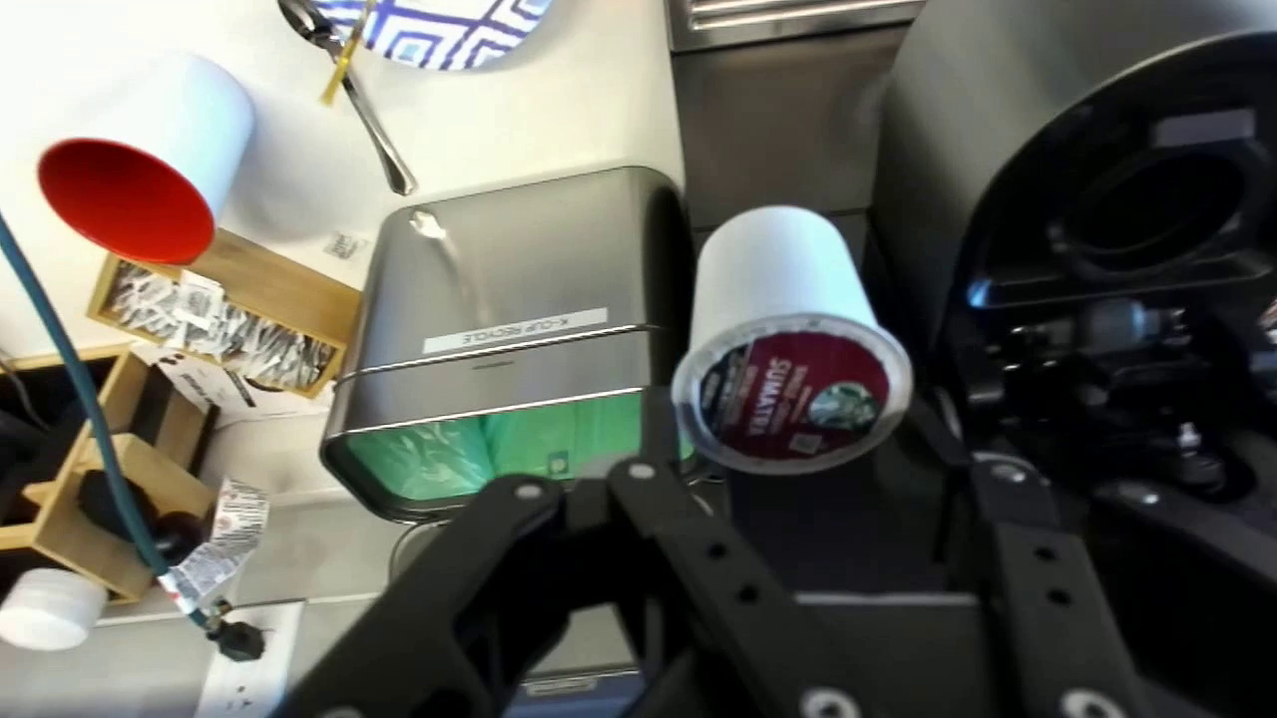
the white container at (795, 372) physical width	45 mm.
